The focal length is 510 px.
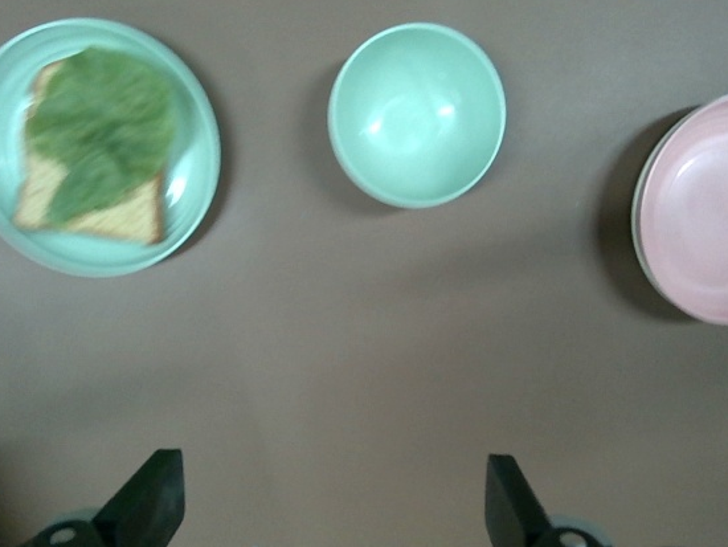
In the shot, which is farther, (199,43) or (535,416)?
(535,416)

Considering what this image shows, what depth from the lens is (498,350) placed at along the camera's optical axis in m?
0.48

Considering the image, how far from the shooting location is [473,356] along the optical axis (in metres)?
0.48

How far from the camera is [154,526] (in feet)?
0.43

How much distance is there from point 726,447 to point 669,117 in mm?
335

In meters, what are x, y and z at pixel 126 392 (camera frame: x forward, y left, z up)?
(0.470, 0.219, -0.110)

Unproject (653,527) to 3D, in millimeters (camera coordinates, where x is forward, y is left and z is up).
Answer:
(520, -302, -265)

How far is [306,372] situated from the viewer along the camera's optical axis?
1.560 ft

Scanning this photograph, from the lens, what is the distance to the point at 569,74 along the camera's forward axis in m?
0.45

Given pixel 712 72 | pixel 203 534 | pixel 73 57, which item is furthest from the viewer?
pixel 203 534

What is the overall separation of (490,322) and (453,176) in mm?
143

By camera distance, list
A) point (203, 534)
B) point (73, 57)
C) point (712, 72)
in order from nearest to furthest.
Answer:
point (73, 57) → point (712, 72) → point (203, 534)

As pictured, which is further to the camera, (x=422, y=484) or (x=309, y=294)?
(x=422, y=484)

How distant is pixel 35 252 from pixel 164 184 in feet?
0.40

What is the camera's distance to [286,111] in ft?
1.44

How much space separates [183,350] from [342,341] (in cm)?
14.5

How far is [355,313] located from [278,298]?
0.07 meters

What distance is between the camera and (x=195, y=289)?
45.9 cm

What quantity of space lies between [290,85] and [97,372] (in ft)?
1.02

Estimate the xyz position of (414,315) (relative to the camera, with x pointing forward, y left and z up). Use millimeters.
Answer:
(473, -47, -39)

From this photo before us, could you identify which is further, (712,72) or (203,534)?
(203,534)

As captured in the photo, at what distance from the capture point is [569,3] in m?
0.44

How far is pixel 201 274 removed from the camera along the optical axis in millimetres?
457
